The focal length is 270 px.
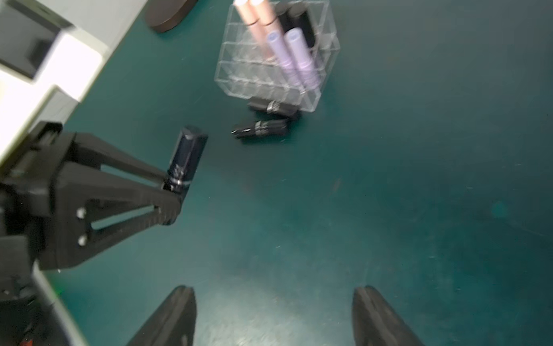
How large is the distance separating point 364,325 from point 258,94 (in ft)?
1.116

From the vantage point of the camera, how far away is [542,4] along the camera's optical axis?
28.8 cm

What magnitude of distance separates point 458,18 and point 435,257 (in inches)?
10.38

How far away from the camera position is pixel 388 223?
0.896 ft

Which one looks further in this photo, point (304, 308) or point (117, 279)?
point (117, 279)

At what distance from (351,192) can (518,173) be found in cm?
14.4

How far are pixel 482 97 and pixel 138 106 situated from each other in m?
0.522

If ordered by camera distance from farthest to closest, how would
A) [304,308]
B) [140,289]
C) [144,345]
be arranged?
[140,289] → [304,308] → [144,345]

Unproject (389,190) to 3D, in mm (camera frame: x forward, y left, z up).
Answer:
(283, -116, -15)

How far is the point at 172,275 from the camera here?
341 millimetres

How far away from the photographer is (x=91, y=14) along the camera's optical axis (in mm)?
577

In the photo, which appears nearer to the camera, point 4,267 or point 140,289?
point 4,267

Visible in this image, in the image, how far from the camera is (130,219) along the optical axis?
0.186 metres

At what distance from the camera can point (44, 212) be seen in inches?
5.71

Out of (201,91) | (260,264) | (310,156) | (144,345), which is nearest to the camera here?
(144,345)

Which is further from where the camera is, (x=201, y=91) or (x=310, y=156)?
(x=201, y=91)

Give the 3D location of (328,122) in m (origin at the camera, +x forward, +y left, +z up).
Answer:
(0.334, -0.065, 0.059)

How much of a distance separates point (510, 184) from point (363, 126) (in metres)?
0.140

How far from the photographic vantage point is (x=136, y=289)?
0.354m

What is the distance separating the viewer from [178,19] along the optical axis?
0.535m

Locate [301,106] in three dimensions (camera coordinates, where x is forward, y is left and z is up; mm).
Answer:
(354, -33, 84)

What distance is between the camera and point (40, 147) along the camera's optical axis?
0.160 meters

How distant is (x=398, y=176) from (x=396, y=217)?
40 millimetres
